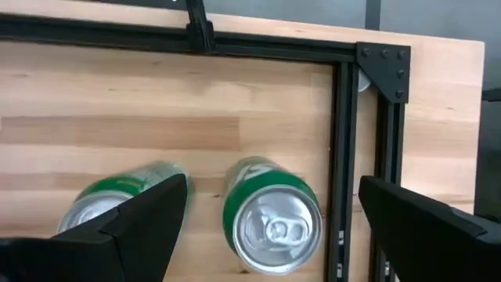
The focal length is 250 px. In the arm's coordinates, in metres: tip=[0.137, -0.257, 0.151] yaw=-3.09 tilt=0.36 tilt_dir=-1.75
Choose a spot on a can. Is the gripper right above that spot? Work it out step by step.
Can: at (272, 216)
Spot straight below the gripper: (261, 165)
Gap right in the picture ≈ 0.002 m
Gap up in the picture ≈ -0.025 m
Picture right, in the arm's axes = (cos(yaw), sin(yaw)) = (cos(-3.09), sin(-3.09)) = (-0.999, -0.052)
Picture up, in the arm's axes = (-sin(yaw), cos(yaw)) = (0.052, -0.999)
Move = gap right · picture right + gap up · picture up = 0.002 · (-0.999, -0.052) + (-0.025) · (0.052, -0.999) = (-0.003, 0.025) m
Goal = tip + move = (0.137, -0.257) + (-0.003, 0.025) = (0.134, -0.232) m
Distance to move = √((-0.003)² + 0.025²) = 0.025 m
Lined up (within 0.02 m)? 0.025 ≥ 0.02, so no
